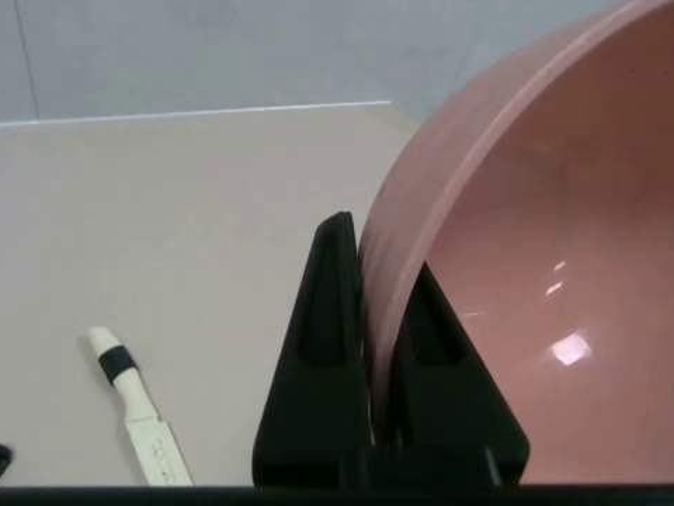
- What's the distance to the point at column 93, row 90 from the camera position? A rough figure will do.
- Its depth is about 62 cm.
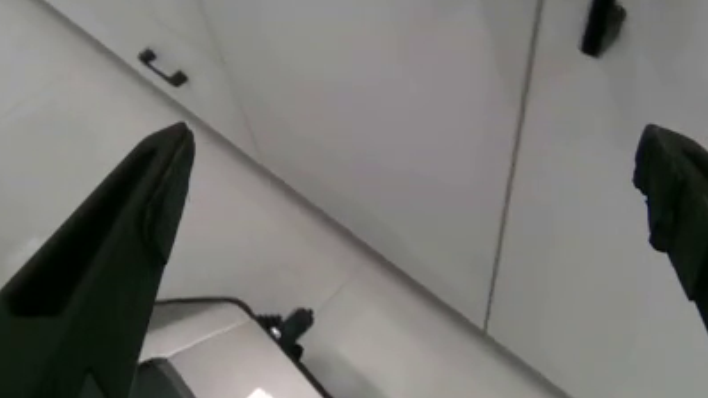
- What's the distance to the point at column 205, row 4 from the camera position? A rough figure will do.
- Its depth is about 63 cm.
